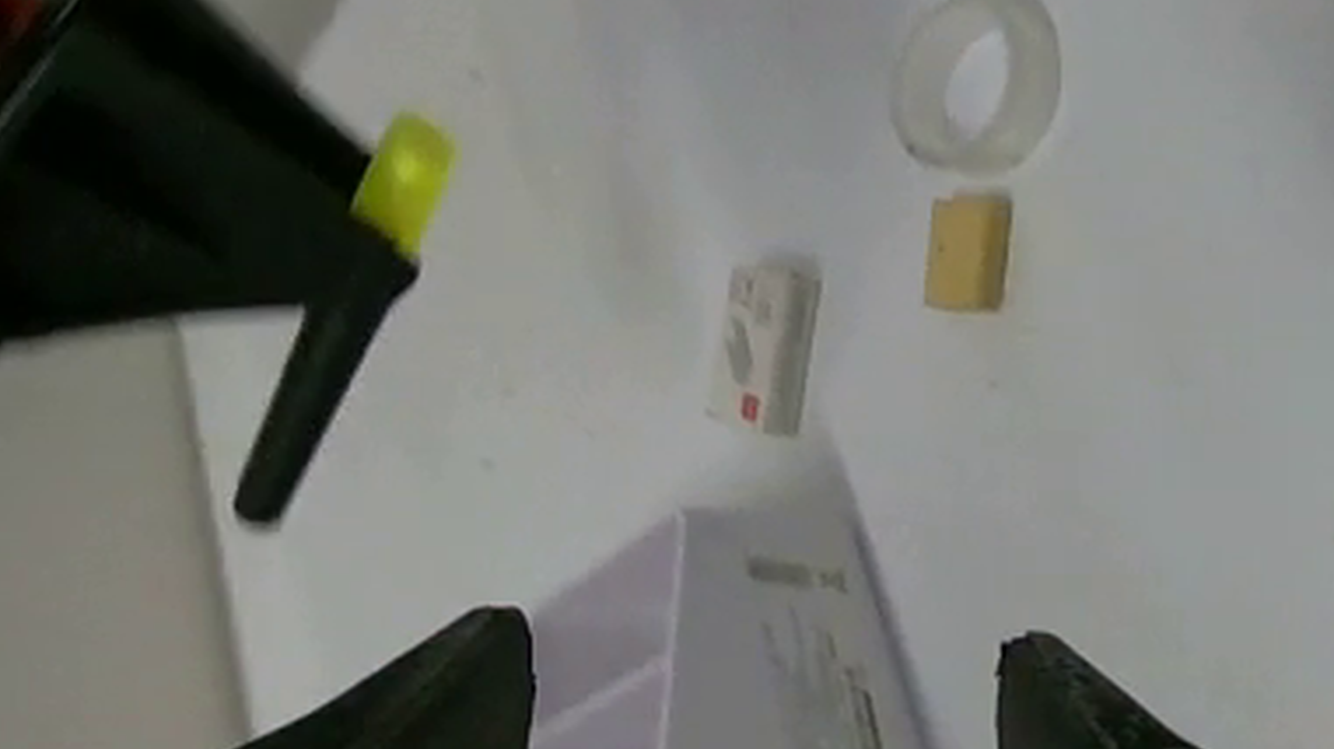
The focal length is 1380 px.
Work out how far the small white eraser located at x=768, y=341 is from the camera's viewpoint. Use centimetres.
approx. 46.1 cm
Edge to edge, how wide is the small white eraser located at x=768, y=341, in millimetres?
approx. 31 mm
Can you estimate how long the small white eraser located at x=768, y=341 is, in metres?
approx. 0.059 m
